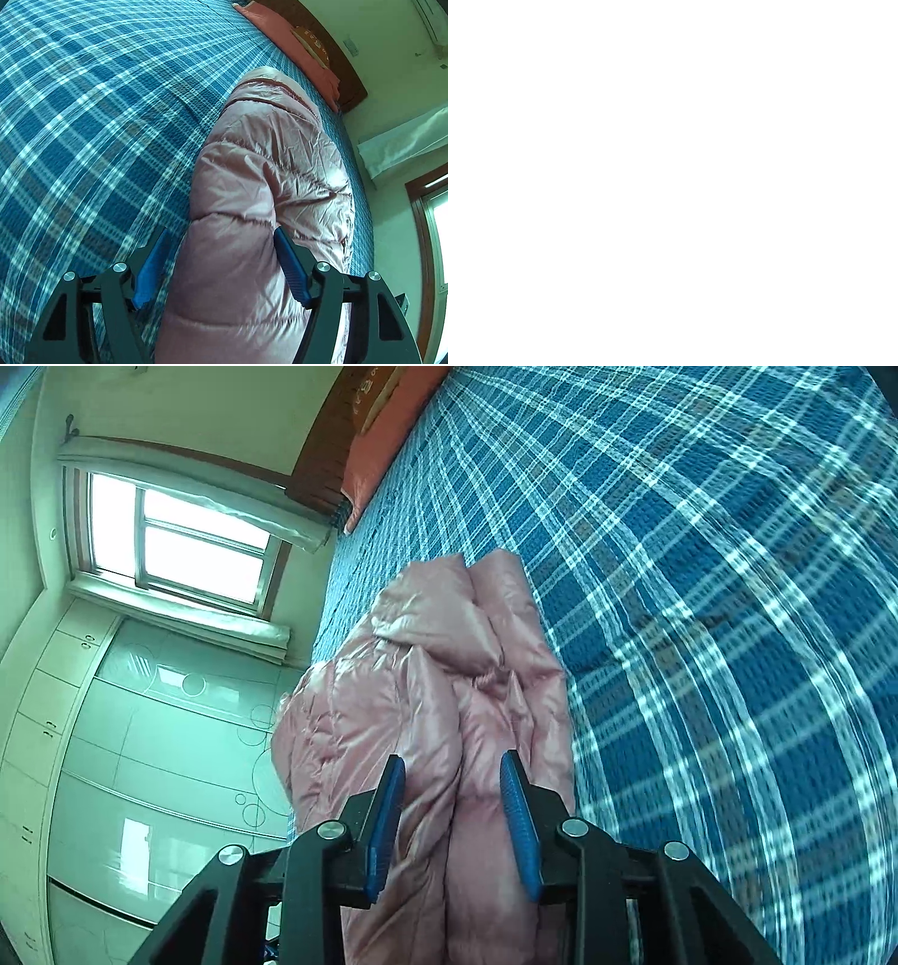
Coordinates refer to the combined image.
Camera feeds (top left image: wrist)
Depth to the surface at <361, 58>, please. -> about 42.1 inches
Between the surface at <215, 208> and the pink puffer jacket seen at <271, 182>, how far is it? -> about 1.6 inches
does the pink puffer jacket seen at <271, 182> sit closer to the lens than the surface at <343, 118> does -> yes
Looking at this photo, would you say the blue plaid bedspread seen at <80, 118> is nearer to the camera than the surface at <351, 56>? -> yes
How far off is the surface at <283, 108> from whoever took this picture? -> about 5.6 inches
